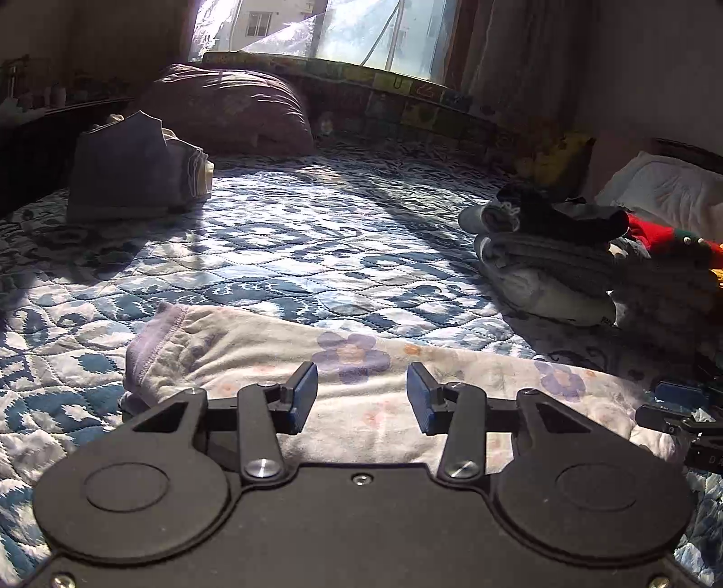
A string stretched from pixel (529, 180) to pixel (431, 392) would measure 72.3 inches.
Pixel (529, 180) has a depth from the camera of 62.7 inches.
The camera's distance to pixel (334, 104) comes out to 56.6 inches.
Measured from the camera, pixel (431, 392) is 4.1 inches away.
From the lens, pixel (272, 217) is about 21.3 inches away.
Pixel (513, 96) sits 56.2 inches from the camera.
